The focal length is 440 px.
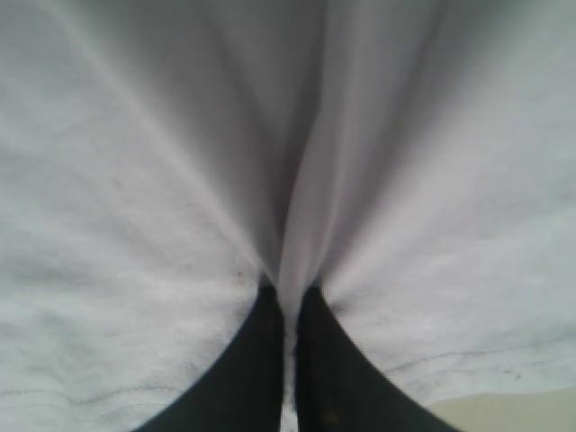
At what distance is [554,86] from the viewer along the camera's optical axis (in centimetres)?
8.8

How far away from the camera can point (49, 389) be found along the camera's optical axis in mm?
149

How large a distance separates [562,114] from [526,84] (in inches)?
0.45

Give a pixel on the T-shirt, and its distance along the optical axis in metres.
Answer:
(135, 179), 0.100 metres

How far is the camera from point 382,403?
68mm

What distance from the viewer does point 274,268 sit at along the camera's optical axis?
11.4 cm

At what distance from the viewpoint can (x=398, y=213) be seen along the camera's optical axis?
0.104m

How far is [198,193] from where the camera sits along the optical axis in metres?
0.102

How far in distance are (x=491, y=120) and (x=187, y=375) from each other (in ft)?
0.377

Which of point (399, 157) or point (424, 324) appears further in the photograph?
point (424, 324)

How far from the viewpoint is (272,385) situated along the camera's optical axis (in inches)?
3.09

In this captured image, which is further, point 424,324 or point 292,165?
point 424,324

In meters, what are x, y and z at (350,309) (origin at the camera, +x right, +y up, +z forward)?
(0.018, -0.031, 0.126)

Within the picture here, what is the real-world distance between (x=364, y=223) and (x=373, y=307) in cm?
3.4

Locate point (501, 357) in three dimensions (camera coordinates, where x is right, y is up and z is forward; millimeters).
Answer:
(68, -51, 143)

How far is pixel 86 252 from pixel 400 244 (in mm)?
78

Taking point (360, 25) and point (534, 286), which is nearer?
point (360, 25)

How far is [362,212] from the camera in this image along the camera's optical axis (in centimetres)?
10.3
